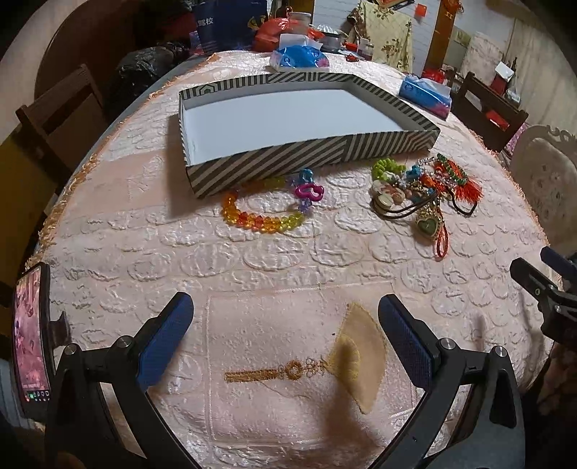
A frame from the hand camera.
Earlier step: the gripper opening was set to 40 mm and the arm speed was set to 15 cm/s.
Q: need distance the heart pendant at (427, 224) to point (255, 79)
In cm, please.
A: Approx. 32.8 centimetres
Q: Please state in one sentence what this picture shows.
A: The picture shows a cloth-covered table holding an open box with a striped rim, a colourful beaded bracelet and a cluster of corded and tasselled ornaments, with dark gripper parts in the foreground.
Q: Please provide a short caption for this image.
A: Beaded jewellery and a box on a table
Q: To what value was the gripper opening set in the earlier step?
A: 40 mm
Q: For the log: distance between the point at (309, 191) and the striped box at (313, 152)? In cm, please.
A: Approx. 4.3 centimetres
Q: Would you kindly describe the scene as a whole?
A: A table covered with a pale, textured cloth stands in a cluttered indoor room with wooden chairs around it. Colourful beaded and corded ornaments lie in front of an open box, and various packets and household items are gathered at the far end. Dark gripper parts extend into the view from the near edge.
